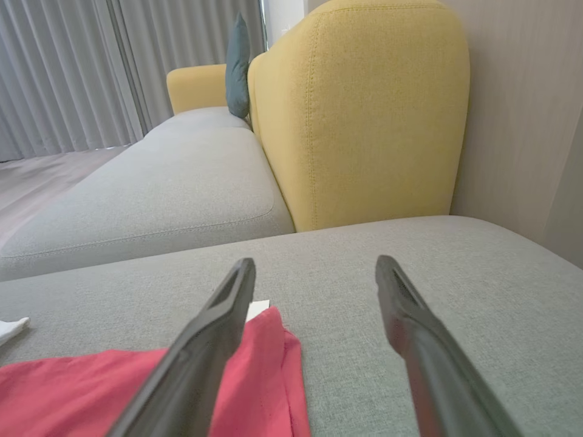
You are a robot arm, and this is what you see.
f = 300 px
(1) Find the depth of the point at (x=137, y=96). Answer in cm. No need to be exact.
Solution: 335 centimeters.
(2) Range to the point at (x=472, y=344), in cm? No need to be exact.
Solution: 22 centimeters.
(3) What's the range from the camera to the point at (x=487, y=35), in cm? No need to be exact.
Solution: 48 centimeters.
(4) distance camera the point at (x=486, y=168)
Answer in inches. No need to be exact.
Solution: 20 inches.
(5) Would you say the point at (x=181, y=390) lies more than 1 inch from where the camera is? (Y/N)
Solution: Y.
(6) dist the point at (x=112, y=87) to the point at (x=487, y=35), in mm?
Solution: 3683 millimeters.
